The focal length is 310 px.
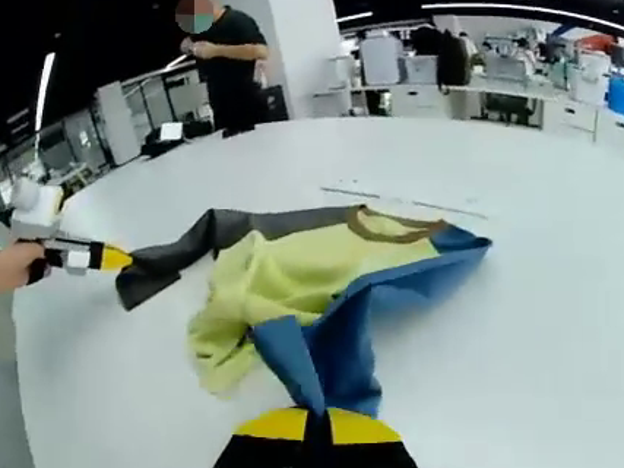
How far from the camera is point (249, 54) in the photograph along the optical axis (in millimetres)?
1307

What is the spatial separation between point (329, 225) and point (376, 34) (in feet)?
7.511

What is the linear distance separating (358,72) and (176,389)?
2740mm

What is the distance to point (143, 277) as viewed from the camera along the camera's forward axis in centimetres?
37.1

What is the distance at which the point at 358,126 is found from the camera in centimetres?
89.3

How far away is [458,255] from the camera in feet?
0.864

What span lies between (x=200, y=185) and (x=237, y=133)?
0.589 m

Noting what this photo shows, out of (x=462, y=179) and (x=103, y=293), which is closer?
(x=103, y=293)

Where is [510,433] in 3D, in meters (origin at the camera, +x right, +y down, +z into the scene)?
(0.134, 0.130, 0.142)

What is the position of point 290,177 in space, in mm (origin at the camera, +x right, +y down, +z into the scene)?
(-43, -112, 610)

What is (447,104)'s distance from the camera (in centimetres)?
204.5

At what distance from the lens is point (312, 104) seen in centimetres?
284.3

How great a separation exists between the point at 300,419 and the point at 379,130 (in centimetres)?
82.1

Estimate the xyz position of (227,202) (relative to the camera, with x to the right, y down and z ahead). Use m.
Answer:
(-0.160, -0.061, 0.568)

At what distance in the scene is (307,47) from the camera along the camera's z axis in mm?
2652

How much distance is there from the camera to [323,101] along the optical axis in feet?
9.146

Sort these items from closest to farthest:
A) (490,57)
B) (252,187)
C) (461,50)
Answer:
(252,187) → (461,50) → (490,57)

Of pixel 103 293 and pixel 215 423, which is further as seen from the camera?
pixel 103 293

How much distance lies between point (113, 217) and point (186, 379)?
64.6 cm

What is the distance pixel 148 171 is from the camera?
1.070m

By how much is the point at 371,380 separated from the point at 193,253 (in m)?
0.306

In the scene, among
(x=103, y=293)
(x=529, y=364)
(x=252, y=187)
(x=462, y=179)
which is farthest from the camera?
(x=252, y=187)

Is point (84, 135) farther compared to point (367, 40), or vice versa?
point (84, 135)
